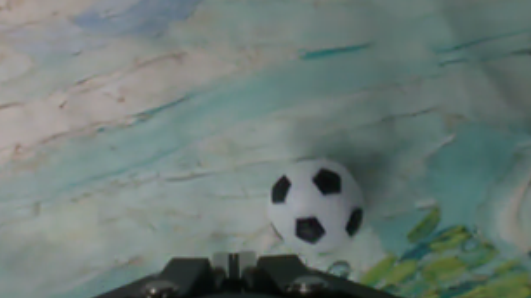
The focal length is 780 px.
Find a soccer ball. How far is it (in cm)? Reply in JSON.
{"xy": [314, 207], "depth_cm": 26.7}
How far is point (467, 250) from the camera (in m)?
0.30
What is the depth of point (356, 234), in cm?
29.9
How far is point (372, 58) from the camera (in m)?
0.30
